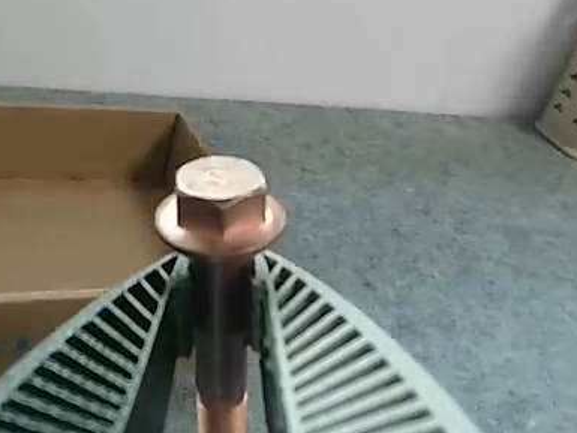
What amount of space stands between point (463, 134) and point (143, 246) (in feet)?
1.161

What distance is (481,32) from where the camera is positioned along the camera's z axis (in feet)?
1.960

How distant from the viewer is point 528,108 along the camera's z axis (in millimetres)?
684

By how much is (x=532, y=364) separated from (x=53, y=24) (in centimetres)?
36.9

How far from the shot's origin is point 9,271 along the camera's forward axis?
1.072 feet

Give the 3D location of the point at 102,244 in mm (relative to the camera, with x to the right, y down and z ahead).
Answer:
(-101, 16, 363)

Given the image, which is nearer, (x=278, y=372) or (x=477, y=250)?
(x=278, y=372)

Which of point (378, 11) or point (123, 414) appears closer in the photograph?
point (123, 414)

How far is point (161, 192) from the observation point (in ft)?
1.356

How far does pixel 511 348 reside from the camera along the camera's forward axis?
1.314 feet

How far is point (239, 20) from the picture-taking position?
1.646ft

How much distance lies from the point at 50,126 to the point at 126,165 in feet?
0.174

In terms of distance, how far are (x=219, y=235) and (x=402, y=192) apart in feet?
1.322

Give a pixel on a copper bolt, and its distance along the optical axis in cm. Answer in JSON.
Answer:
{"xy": [221, 307], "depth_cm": 12.2}

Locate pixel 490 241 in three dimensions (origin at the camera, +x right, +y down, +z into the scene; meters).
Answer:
(0.138, 0.017, 0.485)

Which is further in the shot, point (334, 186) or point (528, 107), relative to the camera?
point (528, 107)

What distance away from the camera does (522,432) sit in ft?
1.156

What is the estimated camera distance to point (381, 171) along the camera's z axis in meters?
0.522
